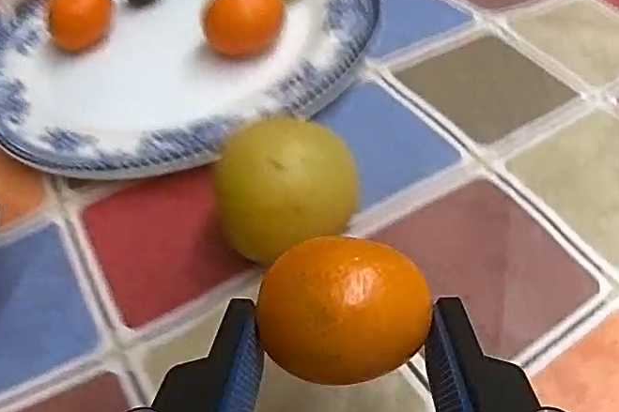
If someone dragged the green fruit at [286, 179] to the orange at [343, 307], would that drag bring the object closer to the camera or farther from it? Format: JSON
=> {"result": "closer"}
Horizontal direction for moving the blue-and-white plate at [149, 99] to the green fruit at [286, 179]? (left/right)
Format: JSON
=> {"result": "right"}
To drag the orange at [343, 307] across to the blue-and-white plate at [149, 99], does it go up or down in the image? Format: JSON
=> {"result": "up"}
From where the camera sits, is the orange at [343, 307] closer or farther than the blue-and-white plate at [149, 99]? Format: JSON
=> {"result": "closer"}
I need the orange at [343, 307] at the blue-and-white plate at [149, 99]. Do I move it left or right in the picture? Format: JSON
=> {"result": "left"}
